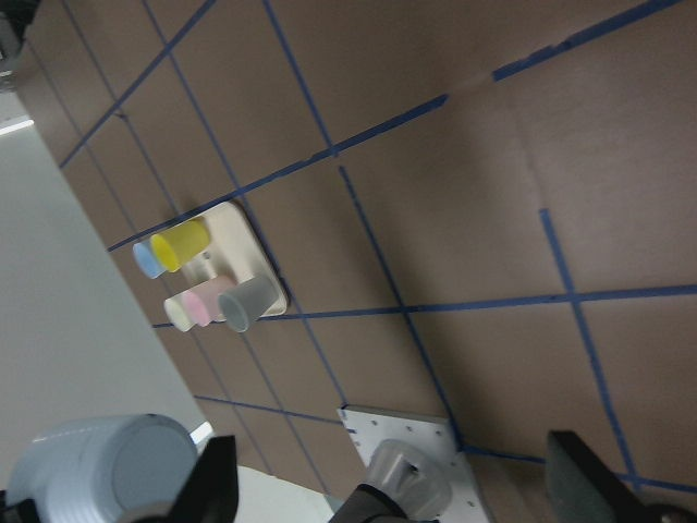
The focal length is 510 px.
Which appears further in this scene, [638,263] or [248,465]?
[248,465]

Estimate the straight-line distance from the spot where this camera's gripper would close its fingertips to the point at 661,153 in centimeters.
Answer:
38.1

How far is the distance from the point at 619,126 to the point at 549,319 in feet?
0.738

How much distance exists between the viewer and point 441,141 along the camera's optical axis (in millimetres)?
541

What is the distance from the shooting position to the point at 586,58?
0.416m

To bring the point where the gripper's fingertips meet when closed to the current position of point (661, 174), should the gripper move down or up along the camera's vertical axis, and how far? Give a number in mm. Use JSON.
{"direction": "up", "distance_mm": 130}

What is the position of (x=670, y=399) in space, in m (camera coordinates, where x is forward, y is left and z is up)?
(0.514, -0.326, -0.140)

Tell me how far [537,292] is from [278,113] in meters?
0.401

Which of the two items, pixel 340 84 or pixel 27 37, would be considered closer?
pixel 340 84

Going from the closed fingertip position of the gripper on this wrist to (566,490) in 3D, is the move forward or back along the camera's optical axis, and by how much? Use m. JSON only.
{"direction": "back", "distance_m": 0.029}

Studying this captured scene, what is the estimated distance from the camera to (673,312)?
469 mm

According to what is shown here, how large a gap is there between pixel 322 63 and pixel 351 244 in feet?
0.796

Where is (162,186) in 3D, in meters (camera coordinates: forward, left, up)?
(0.987, 0.366, 0.146)

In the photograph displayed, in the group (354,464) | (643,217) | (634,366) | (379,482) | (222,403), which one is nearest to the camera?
(643,217)

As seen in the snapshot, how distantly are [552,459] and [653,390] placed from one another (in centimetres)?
46.4

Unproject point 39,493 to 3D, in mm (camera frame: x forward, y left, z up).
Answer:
(309, 191, -142)

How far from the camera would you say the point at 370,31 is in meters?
0.532

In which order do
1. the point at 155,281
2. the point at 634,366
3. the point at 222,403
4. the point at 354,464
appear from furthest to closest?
the point at 222,403 > the point at 155,281 > the point at 354,464 > the point at 634,366

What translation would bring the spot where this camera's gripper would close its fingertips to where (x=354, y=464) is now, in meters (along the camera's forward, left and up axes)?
(0.875, 0.004, -0.357)

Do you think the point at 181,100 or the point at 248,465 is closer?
the point at 181,100

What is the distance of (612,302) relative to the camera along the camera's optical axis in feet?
1.654

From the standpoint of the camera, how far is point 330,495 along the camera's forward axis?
118.1 centimetres

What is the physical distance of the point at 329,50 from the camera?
577mm

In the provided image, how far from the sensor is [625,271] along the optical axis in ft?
1.580

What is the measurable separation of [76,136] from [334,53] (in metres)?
0.817

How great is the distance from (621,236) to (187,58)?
63.0 cm

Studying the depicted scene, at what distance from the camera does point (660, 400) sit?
0.521 metres
